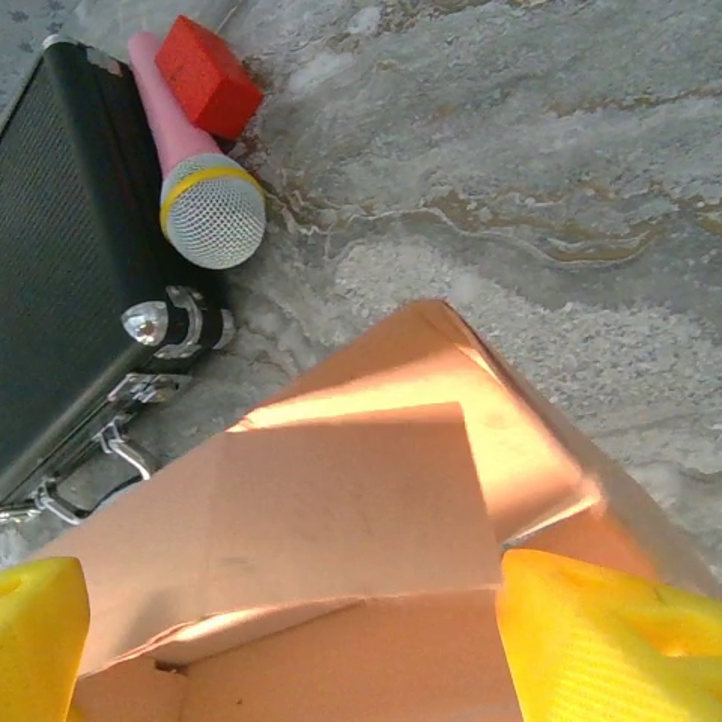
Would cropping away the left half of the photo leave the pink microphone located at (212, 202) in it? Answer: no
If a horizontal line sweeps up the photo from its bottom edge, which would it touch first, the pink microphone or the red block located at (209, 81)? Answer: the pink microphone
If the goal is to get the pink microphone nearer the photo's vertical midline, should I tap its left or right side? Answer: left
